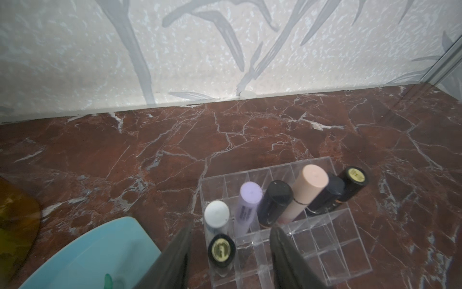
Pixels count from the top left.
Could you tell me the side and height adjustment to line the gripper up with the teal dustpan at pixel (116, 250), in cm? 12.2cm to the left, then 8.6cm down
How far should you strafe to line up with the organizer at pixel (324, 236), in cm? 11.3cm to the right
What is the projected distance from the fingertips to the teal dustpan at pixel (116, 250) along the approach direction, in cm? 4.4cm
